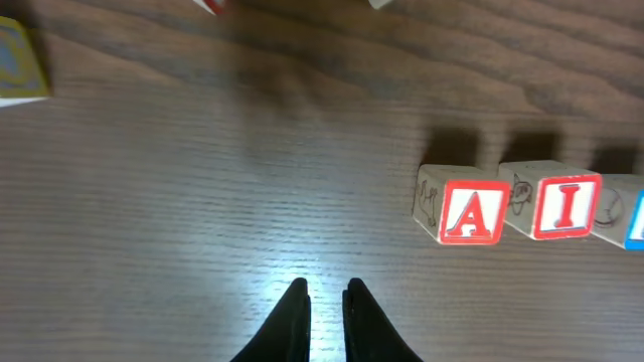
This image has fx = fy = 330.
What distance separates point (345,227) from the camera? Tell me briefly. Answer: The camera depth at point (345,227) is 16.7 cm.
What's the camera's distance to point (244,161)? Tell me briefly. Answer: The range from the camera to point (244,161) is 15.2 cm.
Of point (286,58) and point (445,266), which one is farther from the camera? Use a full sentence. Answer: From the camera's viewpoint, the farther of point (445,266) and point (286,58) is point (445,266).
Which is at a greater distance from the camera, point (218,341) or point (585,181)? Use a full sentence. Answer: In this photo, of point (218,341) and point (585,181), the more distant one is point (218,341).
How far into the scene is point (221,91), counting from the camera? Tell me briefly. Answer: The camera sees point (221,91) at a depth of 14.3 cm.
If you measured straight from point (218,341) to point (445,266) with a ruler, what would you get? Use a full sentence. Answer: In the real scene, point (218,341) and point (445,266) are separated by 13.1 cm, point to point.
